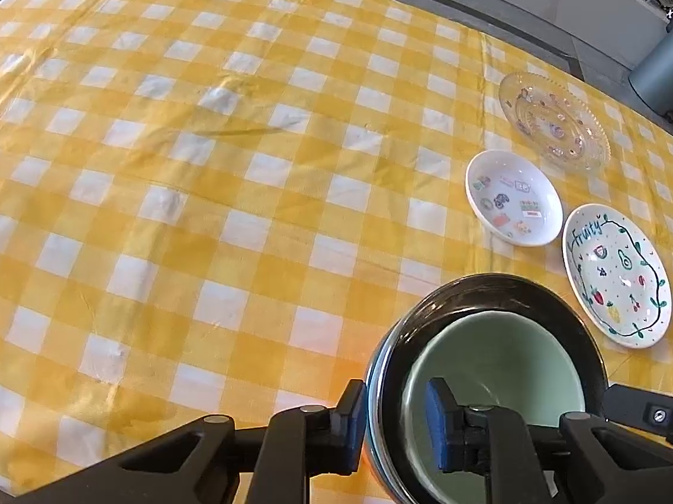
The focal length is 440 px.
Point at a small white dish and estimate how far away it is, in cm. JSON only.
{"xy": [512, 197], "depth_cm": 38.3}
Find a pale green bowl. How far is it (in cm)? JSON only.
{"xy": [493, 358], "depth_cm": 20.1}
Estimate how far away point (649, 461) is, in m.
0.074
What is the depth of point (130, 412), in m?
0.218
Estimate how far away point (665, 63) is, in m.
1.343
